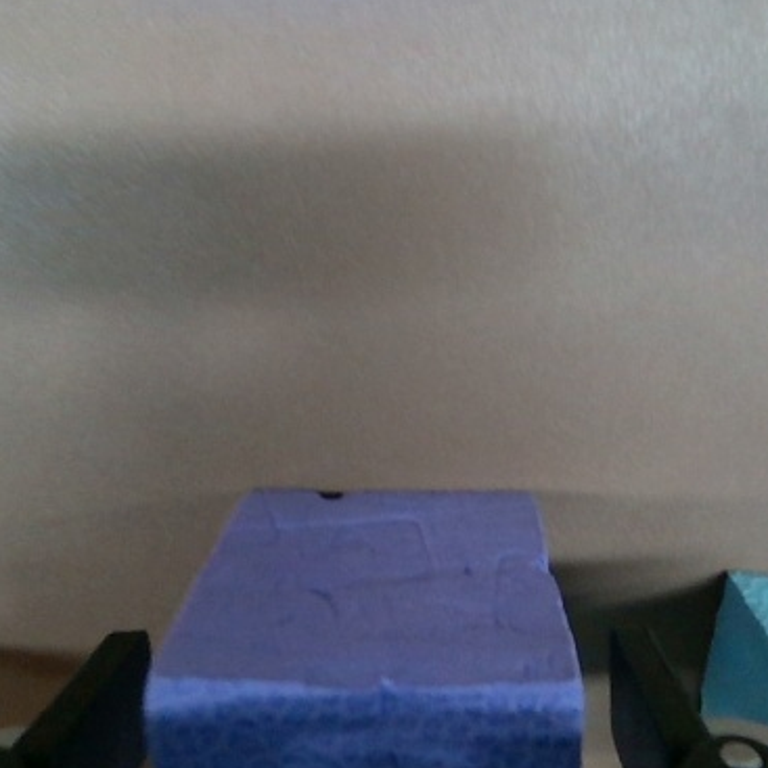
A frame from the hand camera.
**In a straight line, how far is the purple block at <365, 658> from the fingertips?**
Close to 5.4 centimeters.

